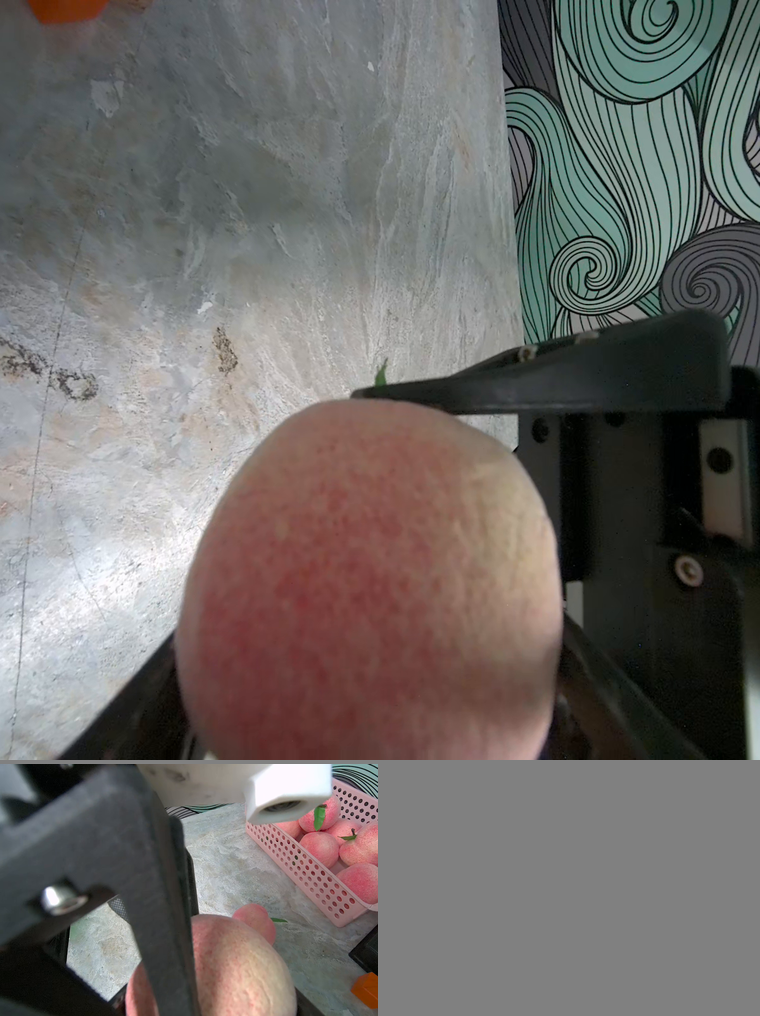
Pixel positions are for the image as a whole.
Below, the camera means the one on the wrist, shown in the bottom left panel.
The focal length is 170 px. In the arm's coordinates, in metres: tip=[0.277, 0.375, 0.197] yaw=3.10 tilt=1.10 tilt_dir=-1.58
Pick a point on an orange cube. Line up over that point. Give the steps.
Orange cube: pixel (373, 990)
Going straight down, the gripper lands at: (205, 991)
Gap right in the picture ≈ 0.215 m
Gap up in the picture ≈ 0.026 m
Picture right, in the arm's axes = (cos(yaw), sin(yaw)) = (cos(3.10), sin(3.10)) = (-0.999, 0.042)
Picture up, in the arm's axes = (-sin(yaw), cos(yaw)) = (-0.042, -0.999)
Move = gap right · picture right + gap up · picture up = 0.215 · (-0.999, 0.042) + 0.026 · (-0.042, -0.999) = (-0.216, -0.017) m
New position = tip + move = (0.277, 0.375) + (-0.216, -0.017) = (0.061, 0.358) m
Length of the move = √((-0.216)² + (-0.017)²) = 0.217 m
Lined up before the move (within 0.02 m)? 0.217 ≥ 0.02, so no
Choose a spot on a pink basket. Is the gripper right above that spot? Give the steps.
Pink basket: pixel (312, 875)
Going straight down, the gripper lands at: (205, 991)
Gap right in the picture ≈ 0.189 m
Gap up in the picture ≈ 0.200 m
Picture right, in the arm's axes = (cos(yaw), sin(yaw)) = (cos(3.10), sin(3.10)) = (-0.999, 0.042)
Picture up, in the arm's axes = (-sin(yaw), cos(yaw)) = (-0.042, -0.999)
Move = gap right · picture right + gap up · picture up = 0.189 · (-0.999, 0.042) + 0.200 · (-0.042, -0.999) = (-0.197, -0.192) m
New position = tip + move = (0.277, 0.375) + (-0.197, -0.192) = (0.080, 0.183) m
Length of the move = √((-0.197)² + (-0.192)²) = 0.275 m
Lined up (within 0.02 m)? 0.275 ≥ 0.02, so no
